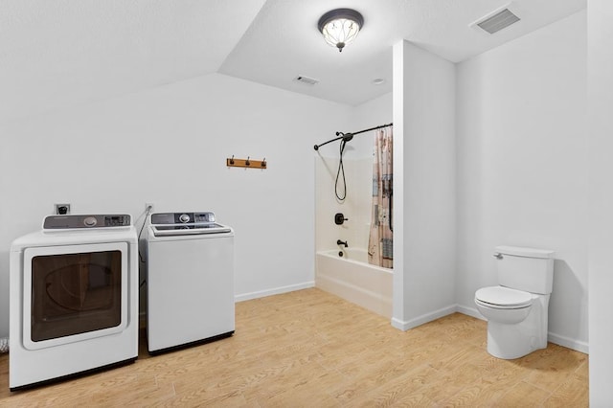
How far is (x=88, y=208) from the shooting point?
251 centimetres

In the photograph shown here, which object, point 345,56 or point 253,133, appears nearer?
point 345,56

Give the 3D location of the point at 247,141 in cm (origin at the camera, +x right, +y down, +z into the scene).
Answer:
(-65, -70, 334)

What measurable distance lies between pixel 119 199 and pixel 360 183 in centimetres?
277

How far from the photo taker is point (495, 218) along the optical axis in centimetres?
270

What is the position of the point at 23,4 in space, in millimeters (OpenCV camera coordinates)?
(-1160, -818, 1234)

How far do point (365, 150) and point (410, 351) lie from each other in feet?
8.38

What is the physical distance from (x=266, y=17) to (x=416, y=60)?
4.44ft

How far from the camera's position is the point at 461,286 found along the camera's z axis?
2961 mm

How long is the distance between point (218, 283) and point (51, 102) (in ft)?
6.06

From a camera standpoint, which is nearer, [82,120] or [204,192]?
[82,120]

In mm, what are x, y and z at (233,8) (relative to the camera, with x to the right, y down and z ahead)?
(-477, -1276, 1962)

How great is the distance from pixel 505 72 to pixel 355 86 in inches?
58.3

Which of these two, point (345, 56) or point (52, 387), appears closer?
point (52, 387)

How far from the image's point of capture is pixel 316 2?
207cm

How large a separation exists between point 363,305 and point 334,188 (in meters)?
1.58

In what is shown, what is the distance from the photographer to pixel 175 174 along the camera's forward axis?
2920mm

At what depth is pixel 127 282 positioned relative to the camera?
2027mm

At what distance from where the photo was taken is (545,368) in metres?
1.97

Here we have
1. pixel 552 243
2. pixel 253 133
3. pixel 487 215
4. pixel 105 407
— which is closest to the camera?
pixel 105 407

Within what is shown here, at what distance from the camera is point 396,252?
8.68ft

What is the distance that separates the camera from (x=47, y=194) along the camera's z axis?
2369mm

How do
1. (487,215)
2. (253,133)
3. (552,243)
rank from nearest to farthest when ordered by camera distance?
1. (552,243)
2. (487,215)
3. (253,133)
